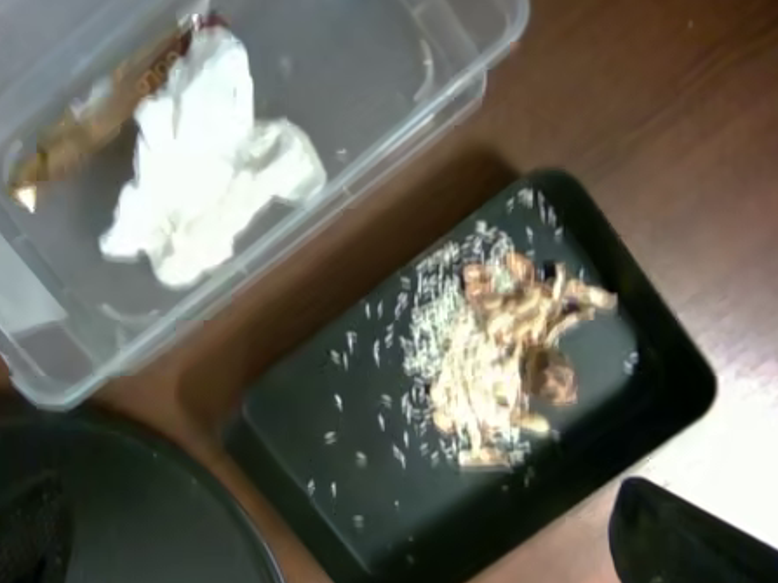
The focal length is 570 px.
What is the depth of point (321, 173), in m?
0.358
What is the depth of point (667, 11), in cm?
36.1
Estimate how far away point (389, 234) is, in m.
0.378
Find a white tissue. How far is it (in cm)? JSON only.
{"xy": [221, 160], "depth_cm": 33.4}
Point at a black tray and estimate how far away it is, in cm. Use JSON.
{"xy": [415, 522], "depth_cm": 39.2}
